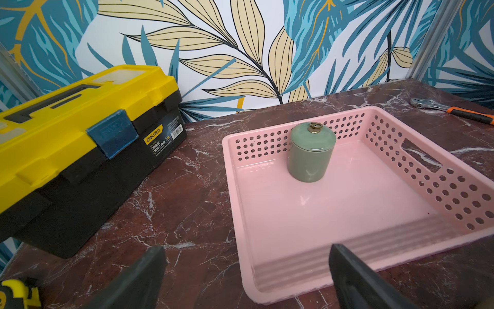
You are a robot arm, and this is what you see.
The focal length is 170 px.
What's the distance to the yellow-and-black toolbox from the camera position, in inches?
10.2
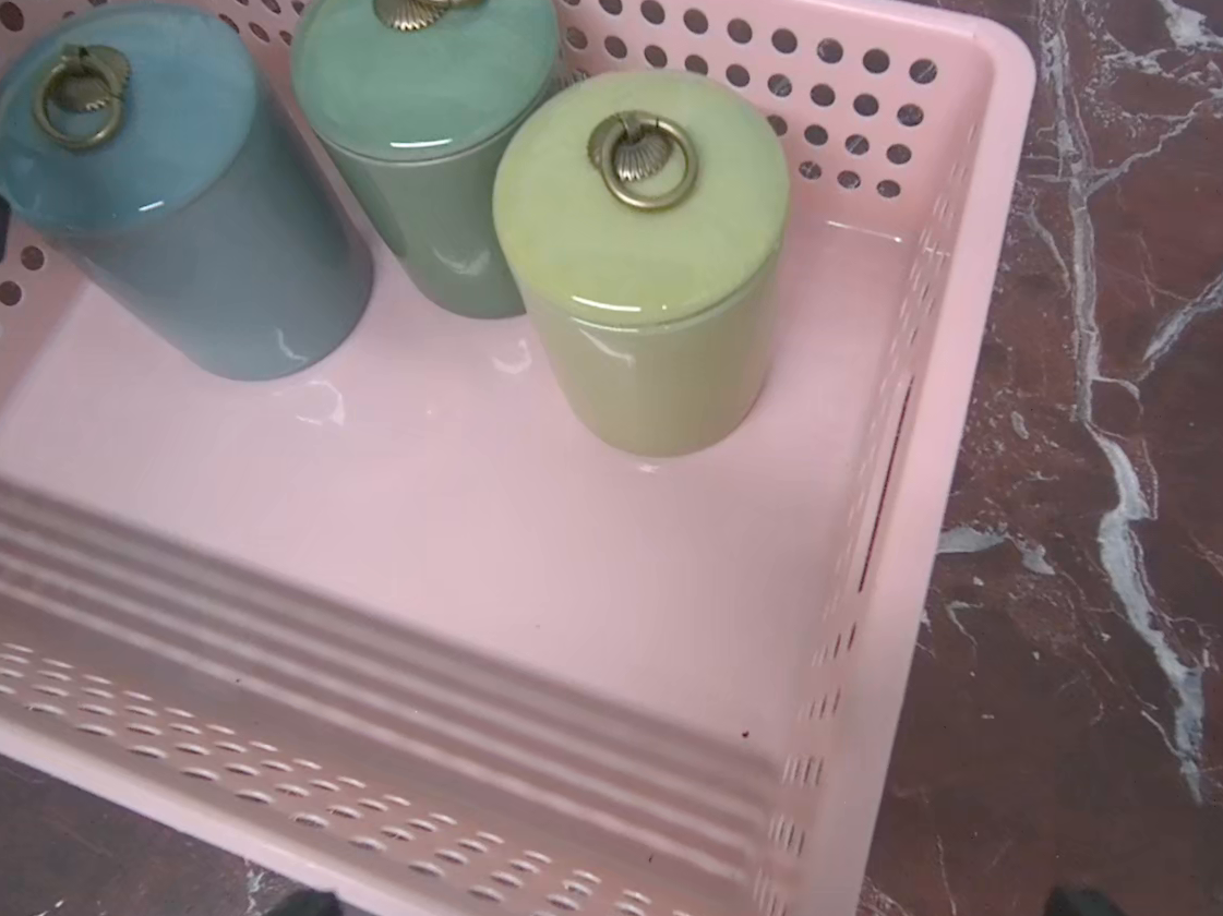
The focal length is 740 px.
What's the distance to the light blue tea canister at <142, 152> from the camera position, in inches?
7.8
